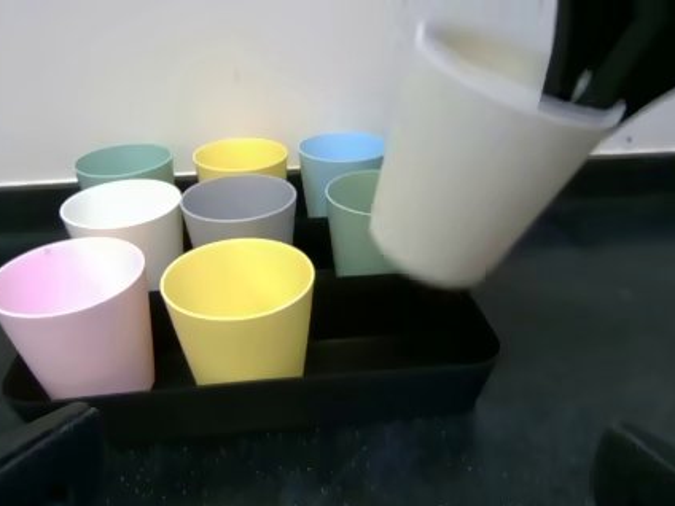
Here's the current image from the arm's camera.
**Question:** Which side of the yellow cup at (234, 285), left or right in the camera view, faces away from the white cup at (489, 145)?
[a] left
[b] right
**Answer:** a

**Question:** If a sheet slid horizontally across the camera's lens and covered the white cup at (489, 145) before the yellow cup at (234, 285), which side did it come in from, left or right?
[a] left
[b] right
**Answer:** b

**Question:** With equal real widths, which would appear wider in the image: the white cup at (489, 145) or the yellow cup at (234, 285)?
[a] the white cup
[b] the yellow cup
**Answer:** a

